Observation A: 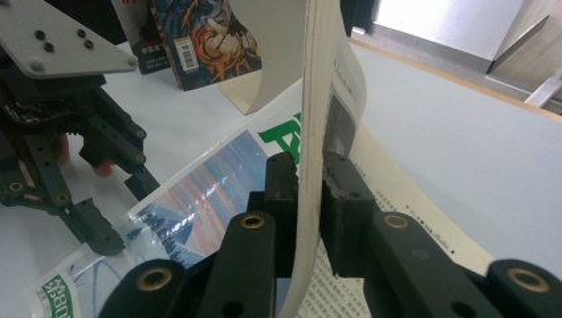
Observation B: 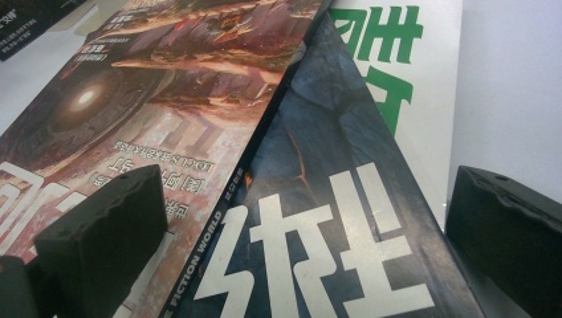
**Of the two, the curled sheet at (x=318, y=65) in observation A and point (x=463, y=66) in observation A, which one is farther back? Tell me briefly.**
That's point (x=463, y=66) in observation A.

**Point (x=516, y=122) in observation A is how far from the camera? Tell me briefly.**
I'd estimate 312 mm.

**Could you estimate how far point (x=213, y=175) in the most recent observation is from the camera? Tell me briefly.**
Its depth is about 101 mm.

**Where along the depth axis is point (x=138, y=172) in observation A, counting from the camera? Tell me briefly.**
Estimated at 218 mm.

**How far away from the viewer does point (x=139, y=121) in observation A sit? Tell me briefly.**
Point (x=139, y=121) in observation A sits about 345 mm away.

